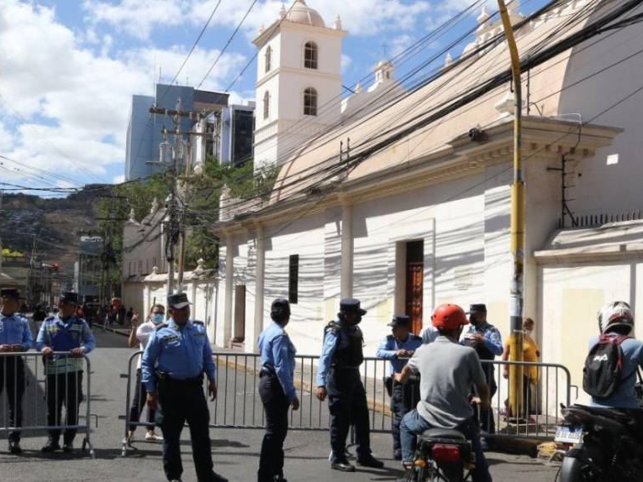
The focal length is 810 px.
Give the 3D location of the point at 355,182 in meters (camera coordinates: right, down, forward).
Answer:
(0.77, -1.34, 18.60)

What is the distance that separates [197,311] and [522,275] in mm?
25151

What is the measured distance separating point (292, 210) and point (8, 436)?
15072 mm

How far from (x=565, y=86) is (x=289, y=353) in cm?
852

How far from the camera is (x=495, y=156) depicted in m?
13.3

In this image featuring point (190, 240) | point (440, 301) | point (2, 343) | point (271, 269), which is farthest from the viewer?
point (190, 240)

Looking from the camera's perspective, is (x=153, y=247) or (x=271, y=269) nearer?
(x=271, y=269)

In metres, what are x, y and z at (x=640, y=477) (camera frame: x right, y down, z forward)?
(2.38, 1.77, 6.07)

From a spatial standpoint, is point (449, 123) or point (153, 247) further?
point (153, 247)

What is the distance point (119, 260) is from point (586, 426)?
63.7m

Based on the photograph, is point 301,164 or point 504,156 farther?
point 301,164

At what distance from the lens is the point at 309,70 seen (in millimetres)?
57400

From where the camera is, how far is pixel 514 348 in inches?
424

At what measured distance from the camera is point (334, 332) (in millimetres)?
8143

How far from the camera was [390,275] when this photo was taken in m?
17.7

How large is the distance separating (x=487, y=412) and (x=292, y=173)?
19.1 meters

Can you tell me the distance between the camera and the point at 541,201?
12.8 meters

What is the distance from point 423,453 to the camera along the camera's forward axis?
214 inches

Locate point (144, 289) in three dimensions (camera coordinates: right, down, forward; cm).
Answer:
(-1032, 283, 4713)

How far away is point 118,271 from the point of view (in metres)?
67.5

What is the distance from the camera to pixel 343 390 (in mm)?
8105

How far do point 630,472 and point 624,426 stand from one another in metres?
0.34

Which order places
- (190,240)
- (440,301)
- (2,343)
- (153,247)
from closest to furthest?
(2,343) → (440,301) → (190,240) → (153,247)
